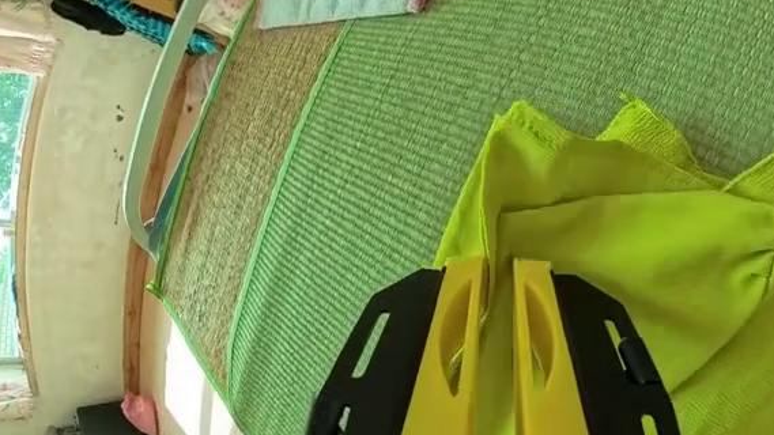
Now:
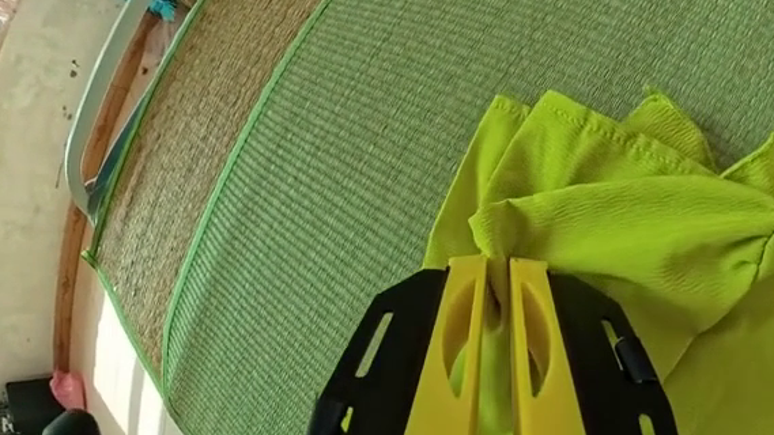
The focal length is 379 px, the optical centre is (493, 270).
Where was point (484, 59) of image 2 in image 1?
[479, 85]
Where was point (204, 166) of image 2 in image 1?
[251, 202]
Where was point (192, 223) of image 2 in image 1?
[245, 254]
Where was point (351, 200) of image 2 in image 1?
[378, 226]
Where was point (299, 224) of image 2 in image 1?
[337, 250]
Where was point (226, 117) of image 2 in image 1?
[265, 157]
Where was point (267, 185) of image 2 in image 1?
[306, 217]
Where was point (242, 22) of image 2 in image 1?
[269, 69]
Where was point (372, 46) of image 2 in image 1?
[382, 84]
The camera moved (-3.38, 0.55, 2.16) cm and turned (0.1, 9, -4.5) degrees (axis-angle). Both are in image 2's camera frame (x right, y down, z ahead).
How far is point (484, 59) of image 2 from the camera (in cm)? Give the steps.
Same point in image 1: (479, 85)
Lens distortion: too large to triangulate
Depth by eye ≈ 23.0 cm
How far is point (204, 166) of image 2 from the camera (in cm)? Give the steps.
Same point in image 1: (251, 202)
Lens distortion: too large to triangulate
Depth by eye ≈ 31.5 cm
